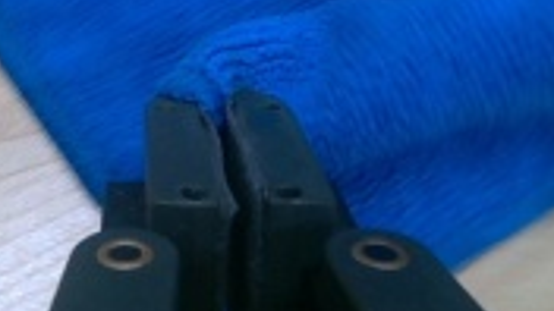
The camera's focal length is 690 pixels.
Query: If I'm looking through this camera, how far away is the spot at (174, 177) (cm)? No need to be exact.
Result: 8 centimetres
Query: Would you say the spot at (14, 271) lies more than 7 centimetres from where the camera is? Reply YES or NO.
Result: YES
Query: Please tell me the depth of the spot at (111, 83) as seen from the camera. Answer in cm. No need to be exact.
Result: 13 centimetres
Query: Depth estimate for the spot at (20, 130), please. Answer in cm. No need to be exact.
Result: 13 centimetres
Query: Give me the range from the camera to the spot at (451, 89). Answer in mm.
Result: 115 millimetres
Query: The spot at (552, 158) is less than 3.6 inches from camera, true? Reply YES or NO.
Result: NO
